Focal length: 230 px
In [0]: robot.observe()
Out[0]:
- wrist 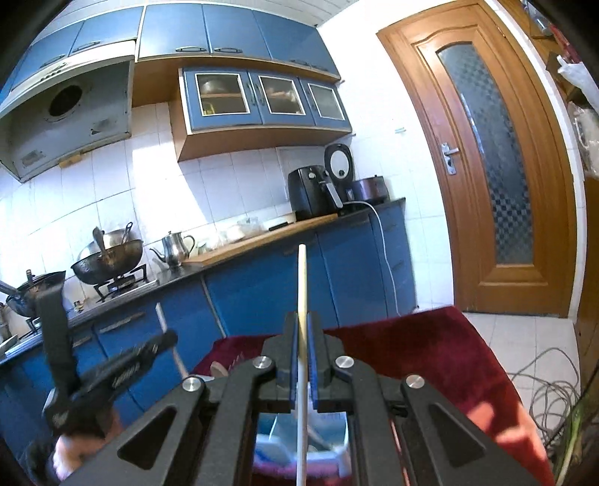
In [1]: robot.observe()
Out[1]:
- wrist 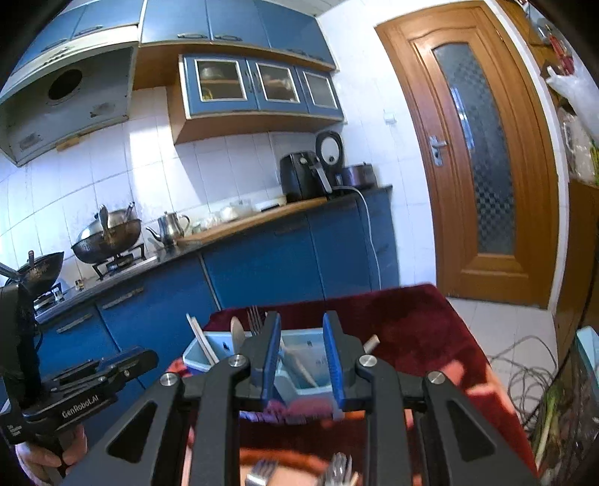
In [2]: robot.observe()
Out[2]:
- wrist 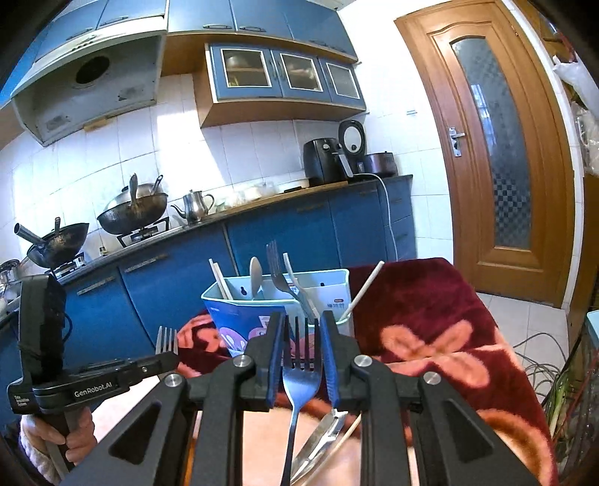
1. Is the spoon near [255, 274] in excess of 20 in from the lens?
No
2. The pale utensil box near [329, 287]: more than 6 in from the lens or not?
Yes
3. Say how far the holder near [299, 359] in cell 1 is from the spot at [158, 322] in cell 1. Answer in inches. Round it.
21 in
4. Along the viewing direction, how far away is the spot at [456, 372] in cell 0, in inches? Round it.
Estimated at 9 in.
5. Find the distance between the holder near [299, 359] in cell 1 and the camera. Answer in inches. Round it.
The holder near [299, 359] in cell 1 sits about 11 in away.
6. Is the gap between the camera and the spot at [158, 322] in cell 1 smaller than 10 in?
No
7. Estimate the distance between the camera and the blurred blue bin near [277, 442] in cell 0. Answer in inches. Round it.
I'd say 5 in.
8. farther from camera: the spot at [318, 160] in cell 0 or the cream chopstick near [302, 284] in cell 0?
I think the spot at [318, 160] in cell 0.
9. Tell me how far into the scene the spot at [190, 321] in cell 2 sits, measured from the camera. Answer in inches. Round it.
Somewhere near 18 in.
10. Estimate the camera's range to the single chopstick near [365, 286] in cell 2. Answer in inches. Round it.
The single chopstick near [365, 286] in cell 2 sits about 9 in away.
